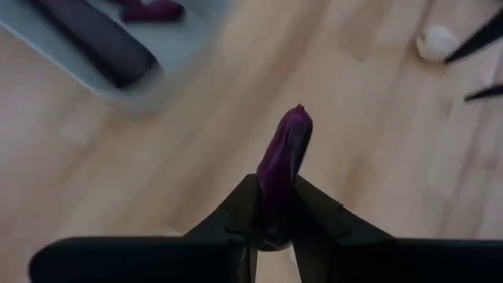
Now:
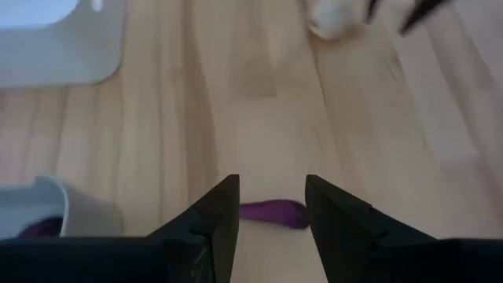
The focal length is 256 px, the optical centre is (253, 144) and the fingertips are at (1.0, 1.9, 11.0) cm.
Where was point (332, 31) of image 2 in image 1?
[429, 53]
